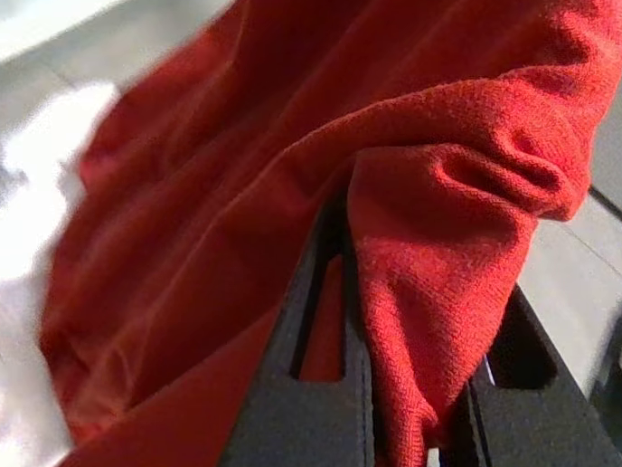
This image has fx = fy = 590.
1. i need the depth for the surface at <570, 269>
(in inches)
Roughly 52.9 inches
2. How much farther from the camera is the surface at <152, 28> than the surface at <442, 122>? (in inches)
Roughly 38.5 inches
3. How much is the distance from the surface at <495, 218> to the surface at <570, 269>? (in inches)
Roughly 54.3 inches
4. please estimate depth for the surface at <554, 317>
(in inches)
Roughly 48.3 inches
